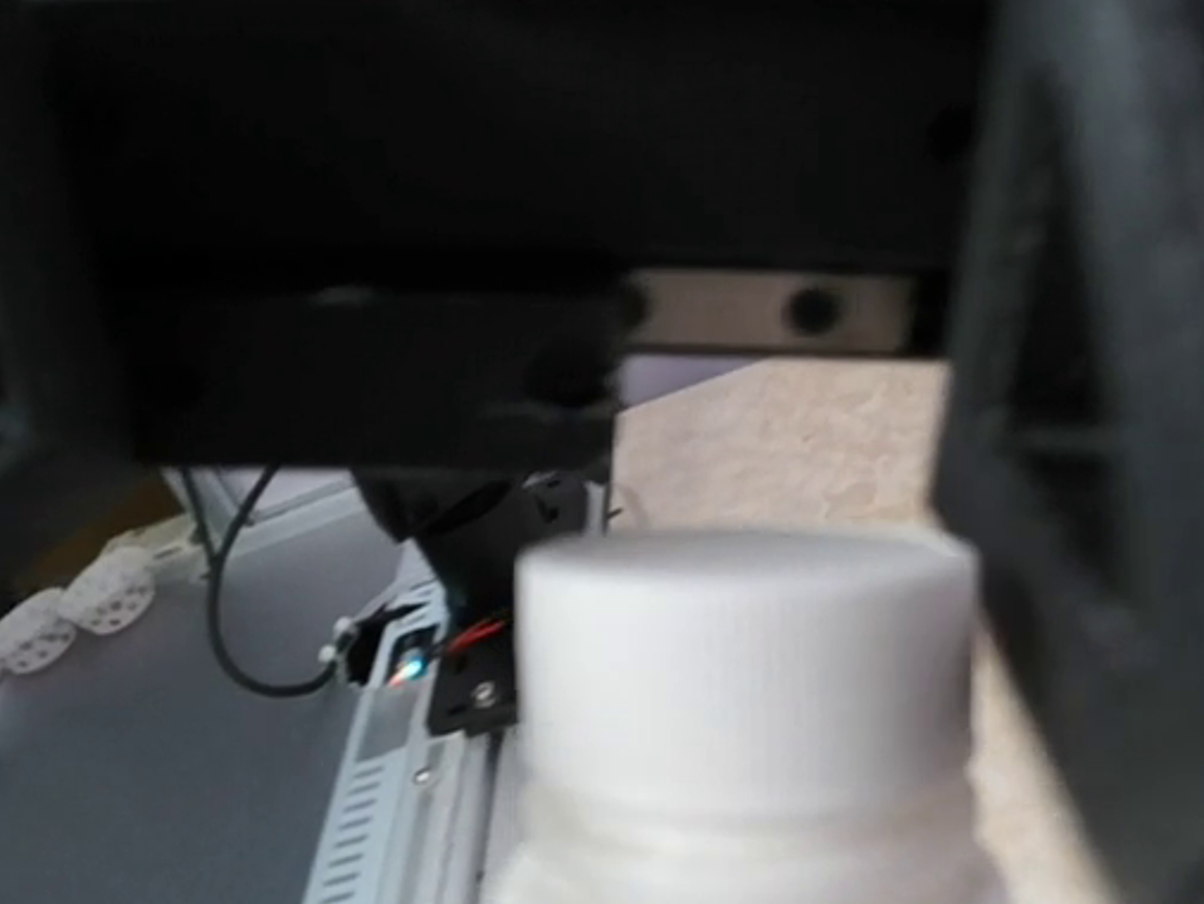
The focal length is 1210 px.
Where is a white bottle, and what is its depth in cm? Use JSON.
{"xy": [750, 871], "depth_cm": 6.0}
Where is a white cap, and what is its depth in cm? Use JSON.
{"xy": [712, 672], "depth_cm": 6.0}
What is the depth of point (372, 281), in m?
0.109
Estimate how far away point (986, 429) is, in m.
0.095
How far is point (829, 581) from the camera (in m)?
0.062
